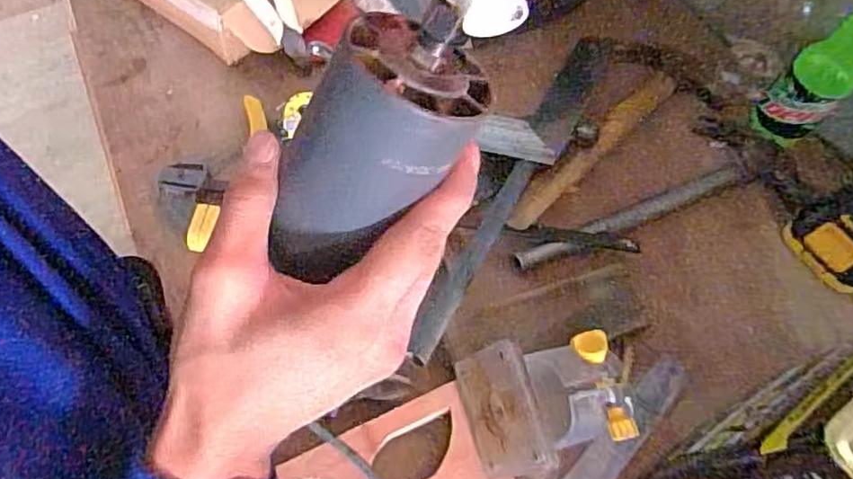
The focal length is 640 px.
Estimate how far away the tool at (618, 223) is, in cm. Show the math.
Edges: (515, 266), (747, 168)
Real size parallel to the image plane ≈ 25.0 cm
Size in the image = √((747 - 515)² + (266 - 168)²) = 252 px
Depth = focal length × real size / size in the image = 640 × 25.0 / 252 = 63.5 cm
